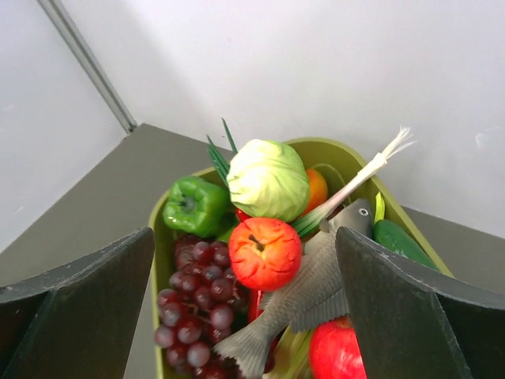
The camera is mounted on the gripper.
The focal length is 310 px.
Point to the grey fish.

(316, 296)

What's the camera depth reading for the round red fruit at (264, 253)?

10.1 inches

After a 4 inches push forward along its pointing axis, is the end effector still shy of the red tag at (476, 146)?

Red tag not visible

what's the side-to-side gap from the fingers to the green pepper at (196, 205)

Left: 2.5 inches

